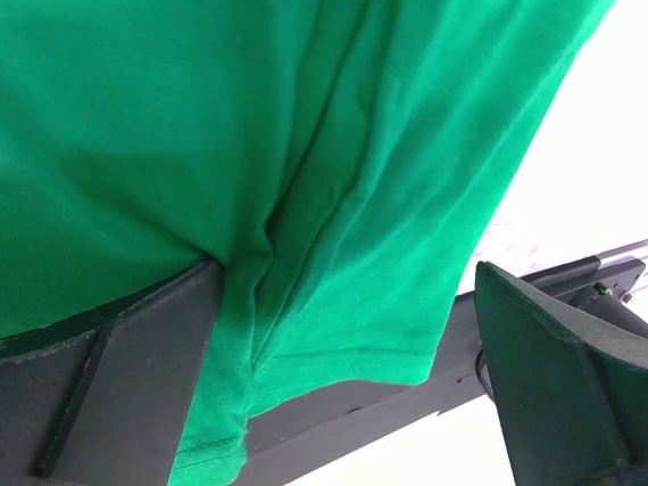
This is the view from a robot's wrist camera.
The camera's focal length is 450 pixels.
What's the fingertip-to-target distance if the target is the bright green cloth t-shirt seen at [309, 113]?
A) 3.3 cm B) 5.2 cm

B

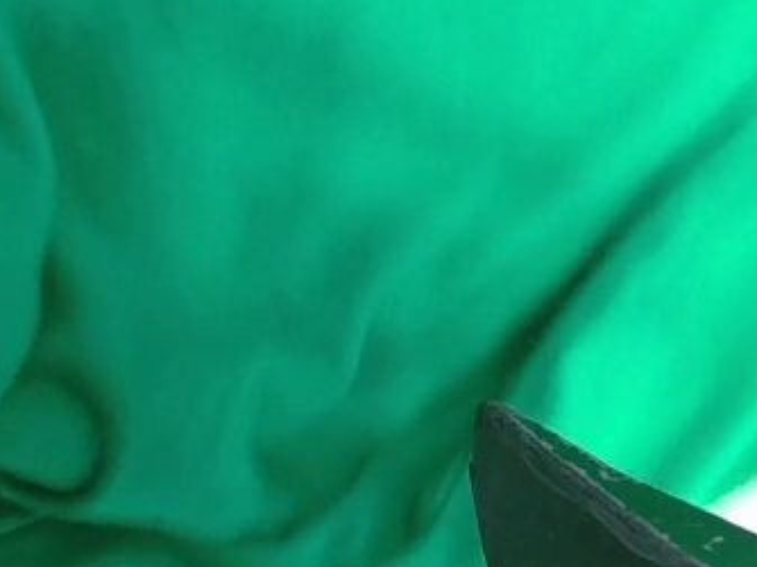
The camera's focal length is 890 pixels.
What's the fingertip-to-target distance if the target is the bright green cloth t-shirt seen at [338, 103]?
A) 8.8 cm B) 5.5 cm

B

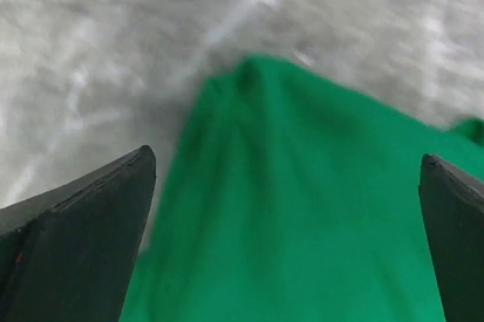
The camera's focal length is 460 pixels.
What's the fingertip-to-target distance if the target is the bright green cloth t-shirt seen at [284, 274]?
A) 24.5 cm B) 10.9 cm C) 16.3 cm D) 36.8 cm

B

